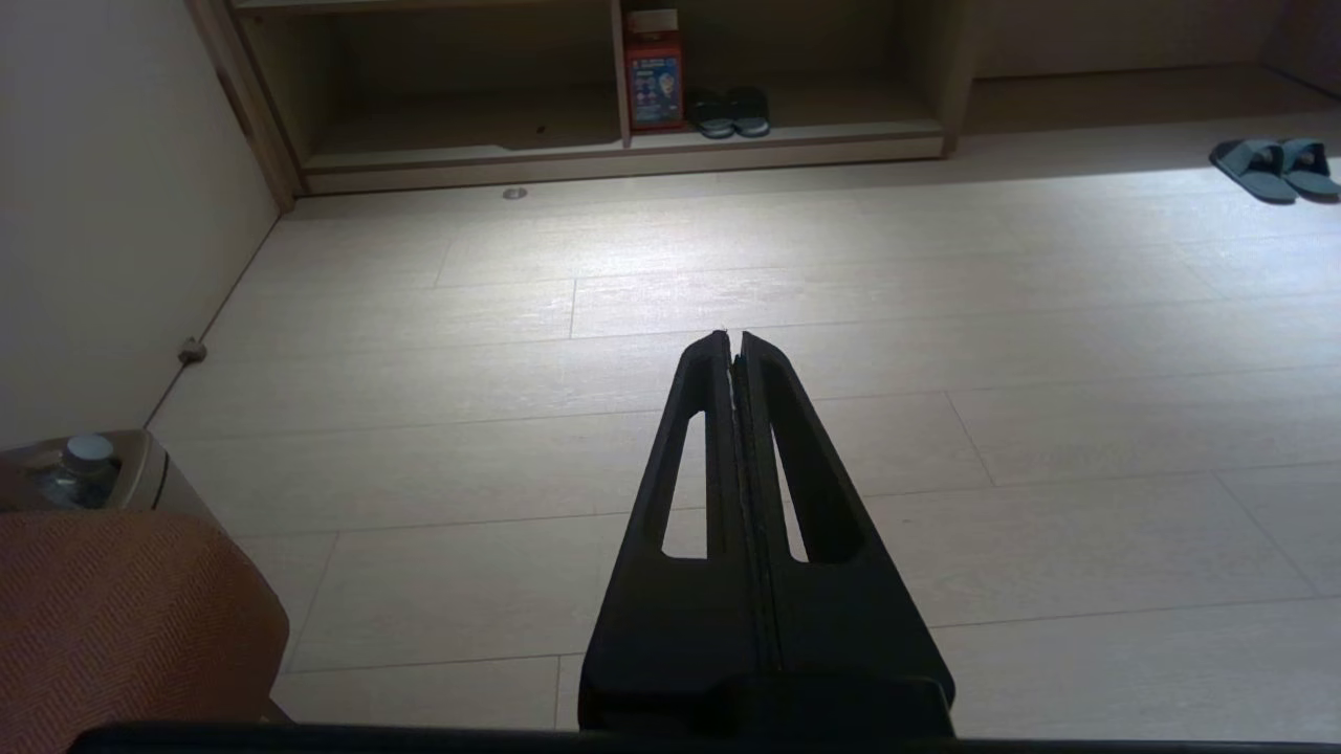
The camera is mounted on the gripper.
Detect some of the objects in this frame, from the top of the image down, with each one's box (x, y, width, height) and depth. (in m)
1. wooden shelf cabinet: [189, 0, 1143, 194], 1.965 m
2. red box: [624, 31, 61, 100], 1.640 m
3. black sandal: [728, 86, 43, 52], 1.743 m
4. black sandal: [686, 89, 49, 50], 1.728 m
5. gray slipper: [1282, 138, 59, 60], 1.564 m
6. gray slipper: [1210, 139, 88, 64], 1.576 m
7. beige trash bin: [0, 429, 219, 98], 0.699 m
8. clear plastic bottle: [29, 435, 90, 75], 0.671 m

